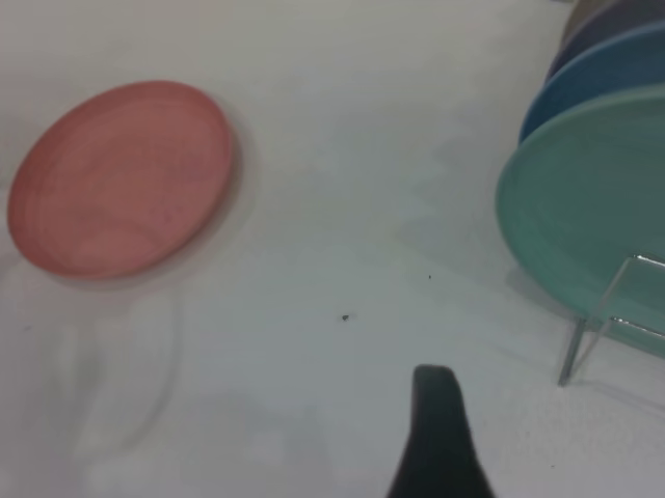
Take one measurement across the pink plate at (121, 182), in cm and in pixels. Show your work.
Actual span ≈ 20.9 cm
Opposite edges: (19, 249), (222, 114)
Span in the image = √((222 - 19)² + (249 - 114)²) = 244 px
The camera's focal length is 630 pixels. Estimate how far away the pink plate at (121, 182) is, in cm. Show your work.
Depth = focal length × actual span / span in the image = 630 × 20.9 / 244 = 54.0 cm
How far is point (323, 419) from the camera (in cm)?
41.4
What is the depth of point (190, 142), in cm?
57.2
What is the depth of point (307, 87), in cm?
57.5
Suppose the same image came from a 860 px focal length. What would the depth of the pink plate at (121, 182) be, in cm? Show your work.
Depth = focal length × actual span / span in the image = 860 × 20.9 / 244 = 73.7 cm
